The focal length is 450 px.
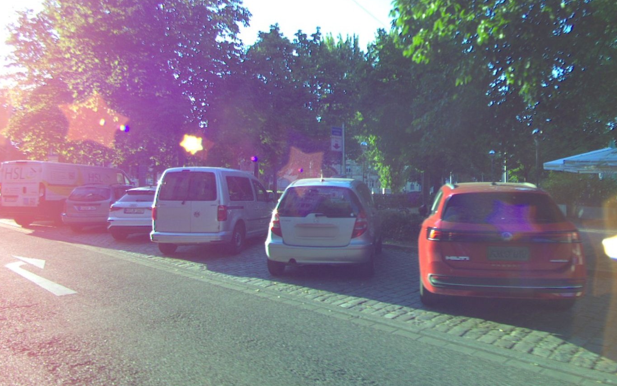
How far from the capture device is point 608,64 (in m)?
9.02

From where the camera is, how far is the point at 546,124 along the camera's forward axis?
10.5 metres

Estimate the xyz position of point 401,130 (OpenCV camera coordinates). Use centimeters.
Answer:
(382, -247, 1808)

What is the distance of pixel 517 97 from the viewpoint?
888 centimetres

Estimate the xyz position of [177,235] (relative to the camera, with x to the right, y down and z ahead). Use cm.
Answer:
(-256, 81, 920)

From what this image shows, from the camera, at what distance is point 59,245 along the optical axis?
1281 cm

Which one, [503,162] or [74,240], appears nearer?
[74,240]

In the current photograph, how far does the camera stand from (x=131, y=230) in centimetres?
1184

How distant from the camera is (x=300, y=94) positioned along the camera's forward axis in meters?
21.4

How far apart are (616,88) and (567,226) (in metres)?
7.24

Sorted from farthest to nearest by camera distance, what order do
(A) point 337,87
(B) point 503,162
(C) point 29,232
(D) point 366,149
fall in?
(B) point 503,162
(A) point 337,87
(D) point 366,149
(C) point 29,232

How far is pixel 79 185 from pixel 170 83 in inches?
197

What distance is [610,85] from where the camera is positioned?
31.9 ft

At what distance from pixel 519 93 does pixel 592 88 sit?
11.1ft

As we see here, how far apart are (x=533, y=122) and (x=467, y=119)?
3.30 metres

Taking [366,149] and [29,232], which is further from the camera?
[366,149]

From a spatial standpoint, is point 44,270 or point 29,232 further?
point 29,232

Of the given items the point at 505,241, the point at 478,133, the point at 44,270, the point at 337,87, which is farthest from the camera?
the point at 337,87

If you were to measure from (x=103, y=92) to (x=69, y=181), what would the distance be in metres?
3.78

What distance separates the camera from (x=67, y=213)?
14287 millimetres

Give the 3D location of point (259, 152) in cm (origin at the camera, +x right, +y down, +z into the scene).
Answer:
(-220, -180, 2086)

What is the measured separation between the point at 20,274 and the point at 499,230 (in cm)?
810

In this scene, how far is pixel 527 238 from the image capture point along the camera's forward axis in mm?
4305
